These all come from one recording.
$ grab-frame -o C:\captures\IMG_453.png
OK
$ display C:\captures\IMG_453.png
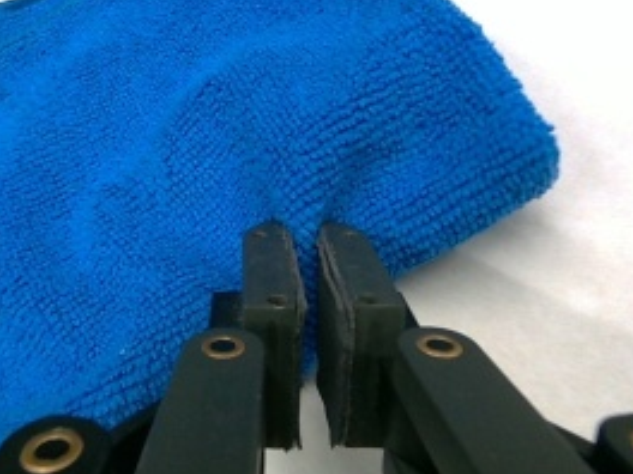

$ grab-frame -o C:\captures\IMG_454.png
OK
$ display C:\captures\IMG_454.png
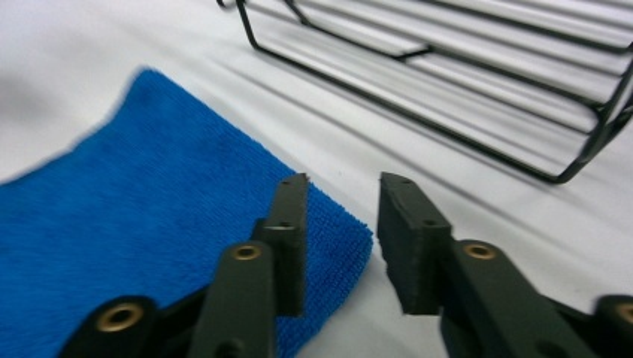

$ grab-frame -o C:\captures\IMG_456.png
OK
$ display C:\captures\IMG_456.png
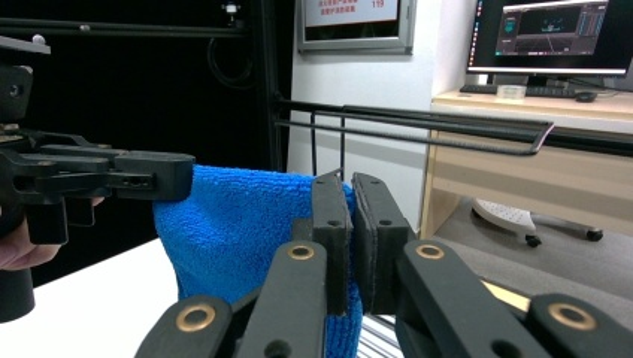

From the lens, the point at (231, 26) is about 145.8 cm away.
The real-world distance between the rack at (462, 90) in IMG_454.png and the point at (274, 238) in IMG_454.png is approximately 15.6 cm.
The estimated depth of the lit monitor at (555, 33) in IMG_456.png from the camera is 137.1 cm.
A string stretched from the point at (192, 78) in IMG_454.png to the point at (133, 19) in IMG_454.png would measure 11.5 cm.
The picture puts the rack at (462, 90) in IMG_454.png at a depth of 18.1 cm.
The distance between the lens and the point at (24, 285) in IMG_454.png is 12.0 cm.
